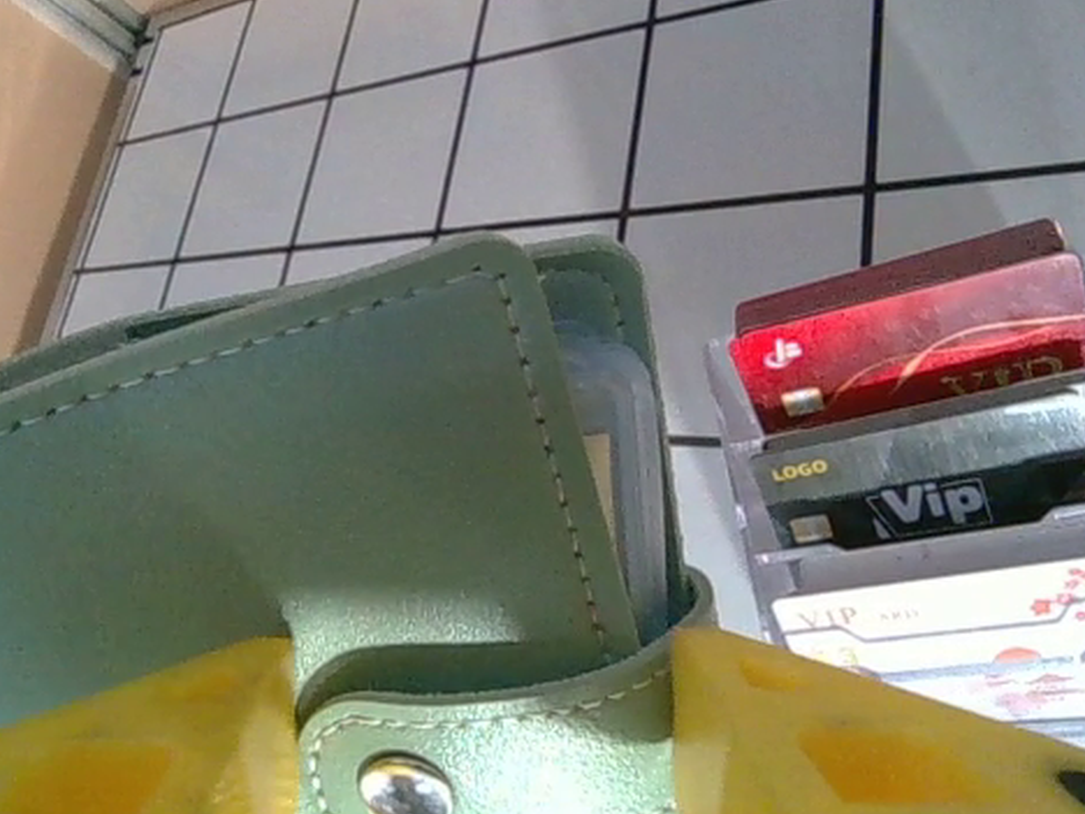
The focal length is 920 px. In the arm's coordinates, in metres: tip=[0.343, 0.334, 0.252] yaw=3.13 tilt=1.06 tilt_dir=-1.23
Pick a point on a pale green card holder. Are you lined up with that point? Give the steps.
Pale green card holder: pixel (232, 478)
Spot straight below the gripper: (481, 686)
Gap right in the picture ≈ -0.003 m
Gap up in the picture ≈ 0.013 m
Picture right, in the arm's axes = (cos(yaw), sin(yaw)) = (cos(3.13), sin(3.13)) = (-1.000, 0.012)
Picture up, in the arm's axes = (-sin(yaw), cos(yaw)) = (-0.012, -1.000)
Move = gap right × picture right + gap up × picture up = -0.003 × (-1.000, 0.012) + 0.013 × (-0.012, -1.000) = (0.003, -0.013) m
Target = tip + move = (0.343, 0.334) + (0.003, -0.013) = (0.346, 0.321) m
Length of the move = √(0.003² + (-0.013)²) = 0.013 m
Lined up (within 0.02 m)? 0.013 < 0.02, so yes
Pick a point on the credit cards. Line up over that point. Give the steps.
Credit cards: pixel (926, 478)
Spot straight below the gripper: (481, 686)
Gap right in the picture ≈ 0.030 m
Gap up in the picture ≈ 0.072 m
Picture right, in the arm's axes = (cos(yaw), sin(yaw)) = (cos(3.13), sin(3.13)) = (-1.000, 0.012)
Picture up, in the arm's axes = (-sin(yaw), cos(yaw)) = (-0.012, -1.000)
Move = gap right × picture right + gap up × picture up = 0.030 × (-1.000, 0.012) + 0.072 × (-0.012, -1.000) = (-0.031, -0.072) m
Target = tip + move = (0.343, 0.334) + (-0.031, -0.072) = (0.312, 0.262) m
Length of the move = √((-0.031)² + (-0.072)²) = 0.078 m
Lined up before moving (within 0.02 m)? 0.078 ≥ 0.02, so no
